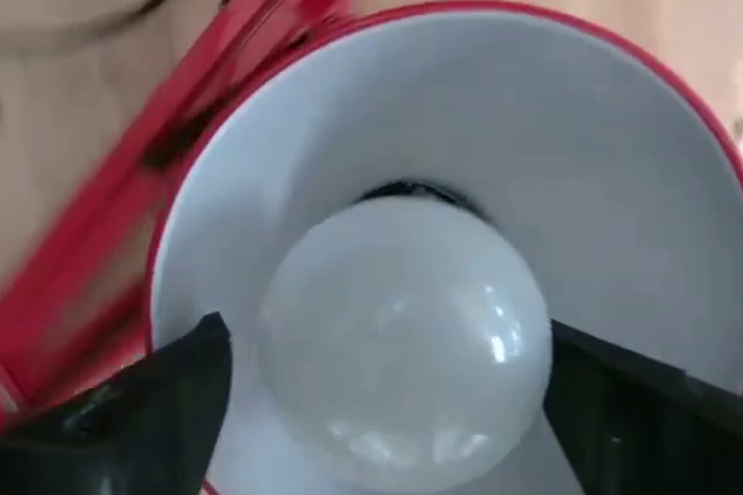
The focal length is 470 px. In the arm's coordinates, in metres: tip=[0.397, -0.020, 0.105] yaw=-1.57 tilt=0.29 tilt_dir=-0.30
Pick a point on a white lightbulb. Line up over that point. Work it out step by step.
White lightbulb: at (405, 342)
Where the gripper would land: (383, 337)
Gap right in the picture ≈ -0.001 m
Gap up in the picture ≈ 0.005 m
Picture right, in the arm's axes = (cos(yaw), sin(yaw)) = (cos(-1.57), sin(-1.57)) = (0.001, -1.000)
Picture up, in the arm's axes = (-sin(yaw), cos(yaw)) = (1.000, 0.001)
Move = gap right × picture right + gap up × picture up = -0.001 × (0.001, -1.000) + 0.005 × (1.000, 0.001) = (0.005, 0.001) m
Goal = tip + move = (0.397, -0.020) + (0.005, 0.001) = (0.402, -0.019) m
Length of the move = √(0.005² + 0.001²) = 0.005 m
Lined up before moving (within 0.02 m)? 0.005 < 0.02, so yes
